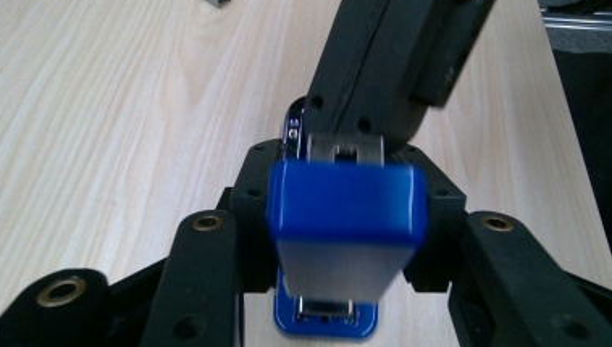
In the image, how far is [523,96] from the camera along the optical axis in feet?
0.73

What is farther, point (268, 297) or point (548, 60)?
point (548, 60)

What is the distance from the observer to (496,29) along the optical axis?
0.25 meters

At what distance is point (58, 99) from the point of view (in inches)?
9.52

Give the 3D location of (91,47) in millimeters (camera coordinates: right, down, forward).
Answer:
(-165, -97, 266)

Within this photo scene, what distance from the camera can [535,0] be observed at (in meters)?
0.27

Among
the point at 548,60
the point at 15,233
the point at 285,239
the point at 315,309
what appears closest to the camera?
the point at 285,239

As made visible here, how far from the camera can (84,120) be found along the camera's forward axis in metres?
0.23

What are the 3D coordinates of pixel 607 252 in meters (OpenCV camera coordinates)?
(0.152, 0.040, 0.175)

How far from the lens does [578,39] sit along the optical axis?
38.04 inches

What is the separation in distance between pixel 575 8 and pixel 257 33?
1136 mm

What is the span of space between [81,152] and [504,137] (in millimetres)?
263

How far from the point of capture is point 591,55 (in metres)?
0.28

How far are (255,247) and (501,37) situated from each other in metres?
0.26

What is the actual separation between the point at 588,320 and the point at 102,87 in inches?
11.05

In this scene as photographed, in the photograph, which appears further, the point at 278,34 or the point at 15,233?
the point at 278,34

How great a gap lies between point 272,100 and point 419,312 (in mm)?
152

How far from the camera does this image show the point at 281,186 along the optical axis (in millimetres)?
61

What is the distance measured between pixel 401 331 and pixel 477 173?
9.8cm

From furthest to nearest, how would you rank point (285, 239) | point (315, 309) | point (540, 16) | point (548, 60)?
point (540, 16) → point (548, 60) → point (315, 309) → point (285, 239)

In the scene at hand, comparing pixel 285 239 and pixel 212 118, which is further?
pixel 212 118

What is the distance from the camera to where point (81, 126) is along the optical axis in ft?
0.75

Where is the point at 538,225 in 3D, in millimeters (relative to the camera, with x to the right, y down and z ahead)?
(123, 27, 183)
